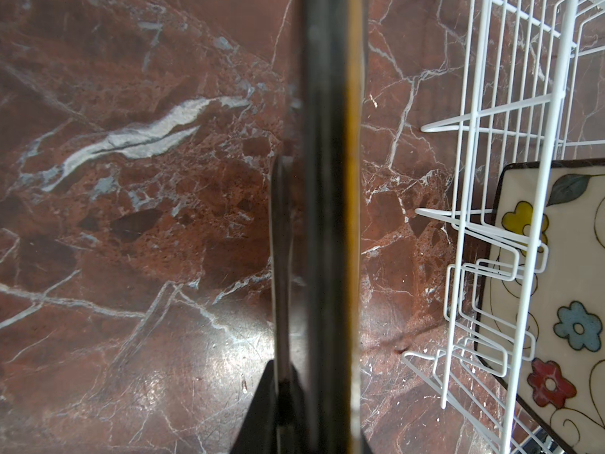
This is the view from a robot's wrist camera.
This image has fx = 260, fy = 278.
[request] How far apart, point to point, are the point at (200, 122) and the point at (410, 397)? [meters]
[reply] 0.352 meters
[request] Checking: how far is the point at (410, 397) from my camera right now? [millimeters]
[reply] 317 millimeters
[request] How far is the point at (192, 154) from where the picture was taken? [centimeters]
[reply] 16.8 centimeters
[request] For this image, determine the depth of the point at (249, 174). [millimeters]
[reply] 186 millimeters
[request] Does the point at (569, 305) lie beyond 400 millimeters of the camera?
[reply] nope
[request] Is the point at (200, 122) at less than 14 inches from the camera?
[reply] yep
